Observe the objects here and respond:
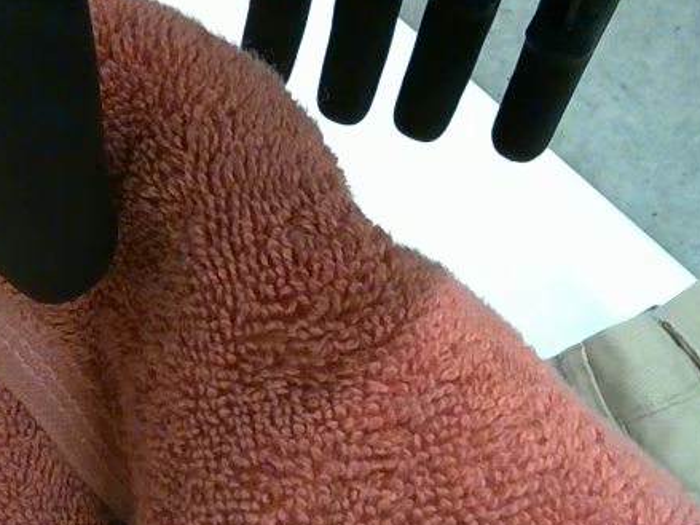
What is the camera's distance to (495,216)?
1.472 ft

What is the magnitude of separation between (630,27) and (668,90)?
0.214 ft

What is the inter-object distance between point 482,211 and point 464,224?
0.110 ft

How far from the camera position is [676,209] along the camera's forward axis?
0.619 m

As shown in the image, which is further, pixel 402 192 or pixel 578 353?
pixel 402 192

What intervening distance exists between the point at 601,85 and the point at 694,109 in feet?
0.259

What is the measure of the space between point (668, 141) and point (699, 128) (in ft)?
0.083

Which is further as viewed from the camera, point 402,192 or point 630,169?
point 630,169

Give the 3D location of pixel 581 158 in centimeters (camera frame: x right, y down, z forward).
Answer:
(22.5, -10.3, 63.9)

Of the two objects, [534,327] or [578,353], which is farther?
[534,327]

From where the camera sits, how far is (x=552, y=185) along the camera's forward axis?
1.809ft

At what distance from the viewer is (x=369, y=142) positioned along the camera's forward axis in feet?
1.375

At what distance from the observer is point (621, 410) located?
0.904ft

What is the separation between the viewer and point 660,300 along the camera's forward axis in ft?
1.718

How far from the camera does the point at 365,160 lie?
0.401 m

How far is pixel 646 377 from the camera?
278 mm

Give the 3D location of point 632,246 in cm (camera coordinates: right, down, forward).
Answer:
(24.3, -1.5, 57.3)

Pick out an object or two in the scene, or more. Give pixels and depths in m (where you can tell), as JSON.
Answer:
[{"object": "towel", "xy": [335, 415]}, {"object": "beige garment", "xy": [686, 385], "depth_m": 0.284}]
